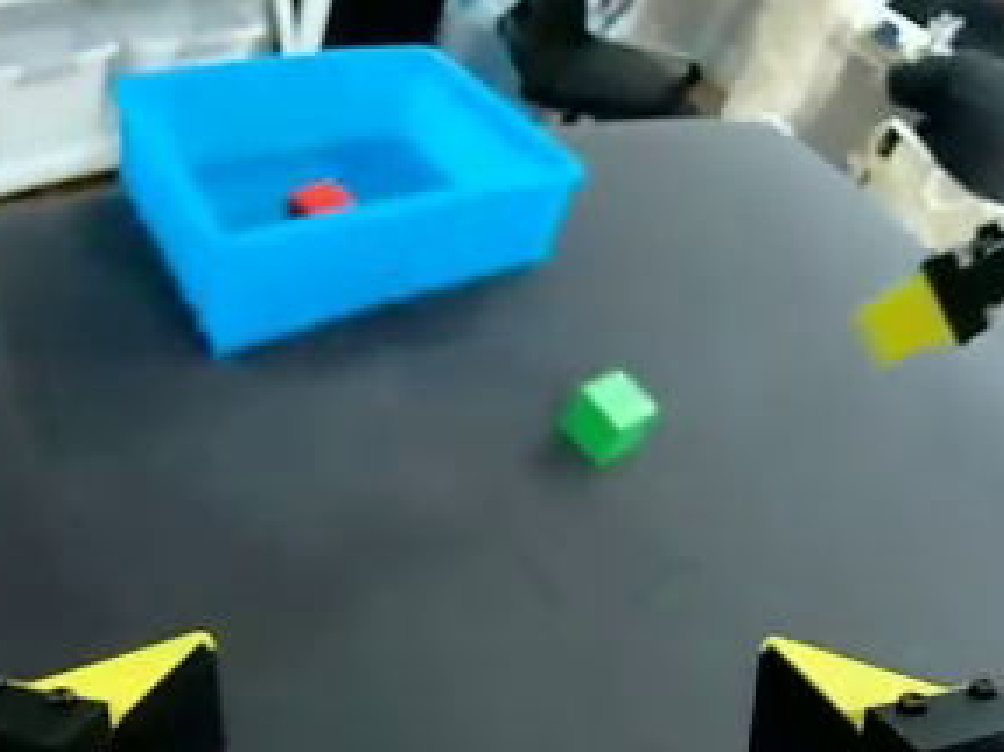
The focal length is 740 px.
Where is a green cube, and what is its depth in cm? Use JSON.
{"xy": [610, 414], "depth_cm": 34.6}
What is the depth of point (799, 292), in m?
0.550
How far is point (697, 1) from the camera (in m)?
2.248
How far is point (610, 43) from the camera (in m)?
1.539
